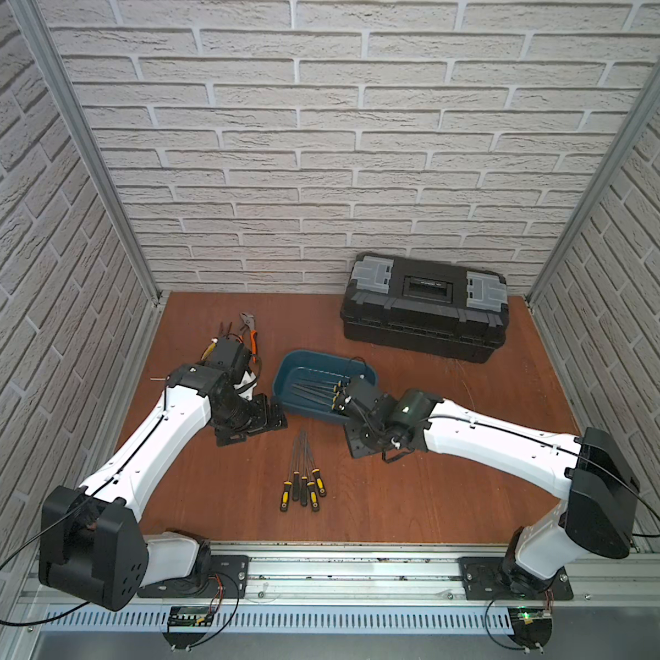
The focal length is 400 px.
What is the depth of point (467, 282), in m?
1.02
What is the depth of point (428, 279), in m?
1.02
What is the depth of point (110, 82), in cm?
81.4
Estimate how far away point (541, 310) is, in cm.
125.6
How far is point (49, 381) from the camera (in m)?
0.80
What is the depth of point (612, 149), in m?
0.90
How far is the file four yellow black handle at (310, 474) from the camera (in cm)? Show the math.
Real span ≈ 16.2 cm
Edge pixels: (304, 437), (316, 511)
Apparent span = √((316 - 304)² + (511 - 437)²) = 75 px
Distance = focal length · real span / apparent span = 400 · 16.2 / 75 = 86.4 cm
